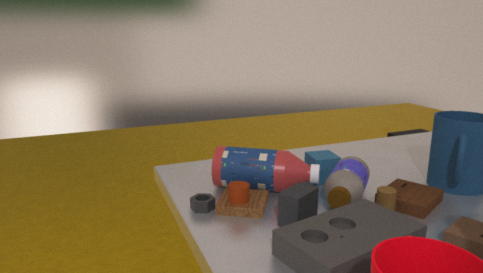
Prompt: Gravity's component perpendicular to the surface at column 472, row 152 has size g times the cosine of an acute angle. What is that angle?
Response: about 90 deg

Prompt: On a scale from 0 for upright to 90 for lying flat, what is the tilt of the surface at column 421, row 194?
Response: about 90 deg

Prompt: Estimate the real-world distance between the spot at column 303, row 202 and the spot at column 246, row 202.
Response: about 3.6 in

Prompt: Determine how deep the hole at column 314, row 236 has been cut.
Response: about 0.4 in

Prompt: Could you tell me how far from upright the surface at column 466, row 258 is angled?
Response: about 2 deg

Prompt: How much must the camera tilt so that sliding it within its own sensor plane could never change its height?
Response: about 75 deg

